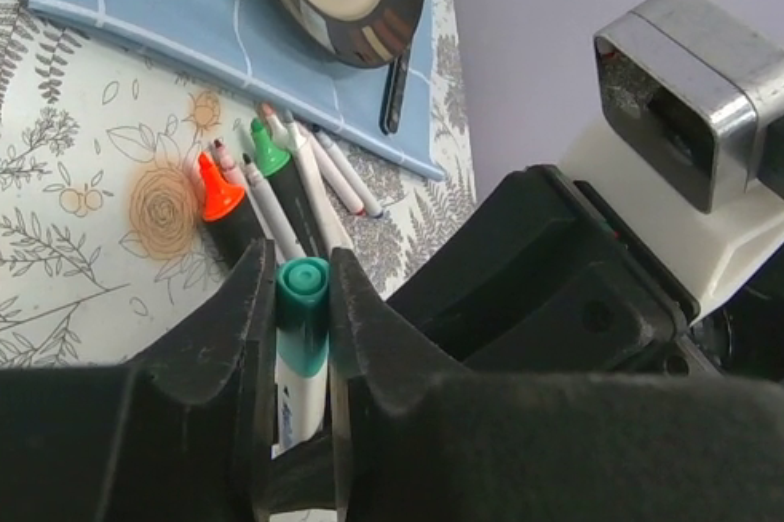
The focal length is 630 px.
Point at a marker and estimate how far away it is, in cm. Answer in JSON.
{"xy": [230, 221], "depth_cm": 29.0}
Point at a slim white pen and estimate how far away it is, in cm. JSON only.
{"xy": [372, 205], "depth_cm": 41.2}
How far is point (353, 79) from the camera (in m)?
0.41
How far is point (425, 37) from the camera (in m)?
0.51
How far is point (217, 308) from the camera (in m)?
0.10
